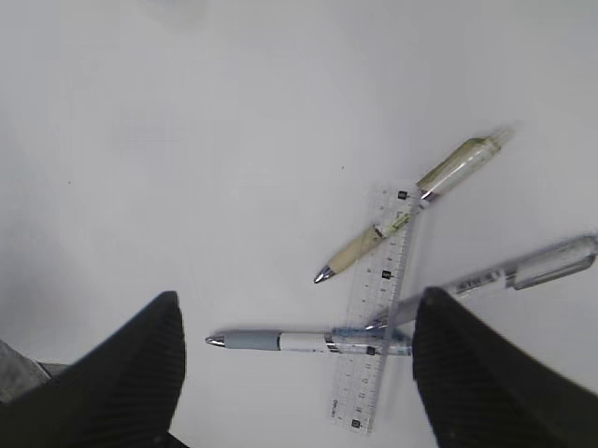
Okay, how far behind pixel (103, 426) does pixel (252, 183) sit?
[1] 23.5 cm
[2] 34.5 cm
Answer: 1
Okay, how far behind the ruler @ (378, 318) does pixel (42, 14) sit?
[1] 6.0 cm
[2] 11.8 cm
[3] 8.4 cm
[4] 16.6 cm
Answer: 1
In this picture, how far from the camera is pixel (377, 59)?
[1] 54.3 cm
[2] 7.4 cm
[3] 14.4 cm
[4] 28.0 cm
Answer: 4
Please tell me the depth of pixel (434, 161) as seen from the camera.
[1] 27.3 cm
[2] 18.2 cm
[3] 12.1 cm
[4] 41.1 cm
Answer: 1
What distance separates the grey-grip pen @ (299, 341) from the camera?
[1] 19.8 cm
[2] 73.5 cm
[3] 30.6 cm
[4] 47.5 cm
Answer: 3
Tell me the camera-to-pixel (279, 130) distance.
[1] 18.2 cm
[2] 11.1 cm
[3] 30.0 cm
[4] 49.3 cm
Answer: 3
